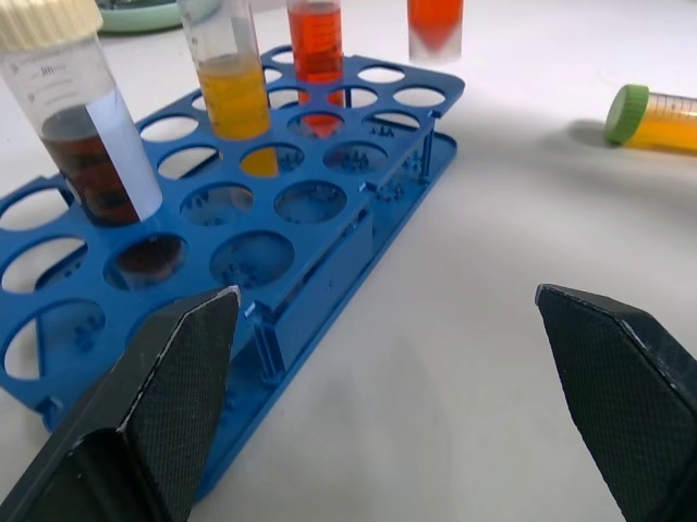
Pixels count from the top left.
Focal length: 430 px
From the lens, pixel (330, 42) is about 23.6 cm away.
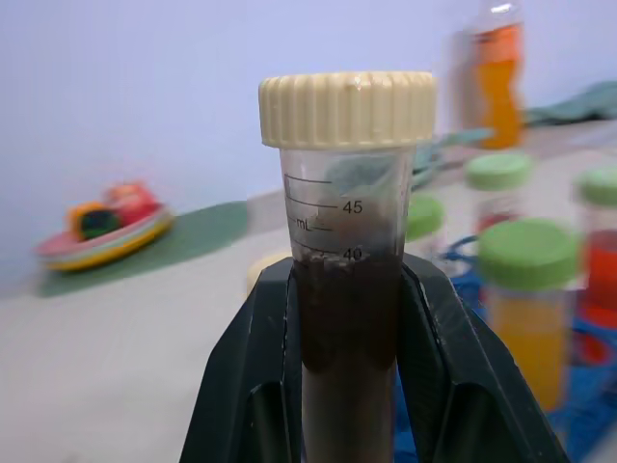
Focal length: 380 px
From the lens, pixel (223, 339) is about 6.7 cm away.
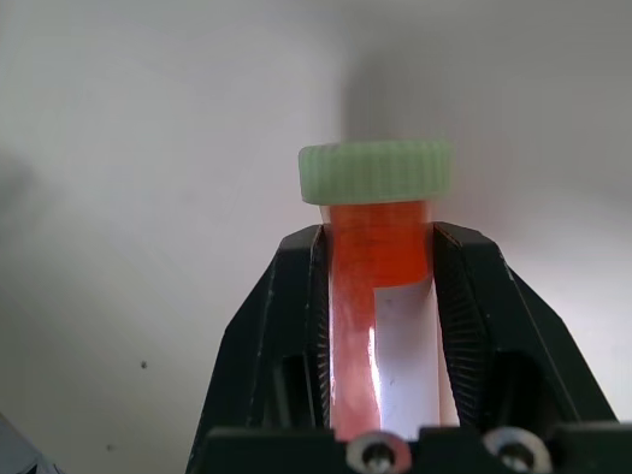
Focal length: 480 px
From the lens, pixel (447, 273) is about 9.1 cm away.
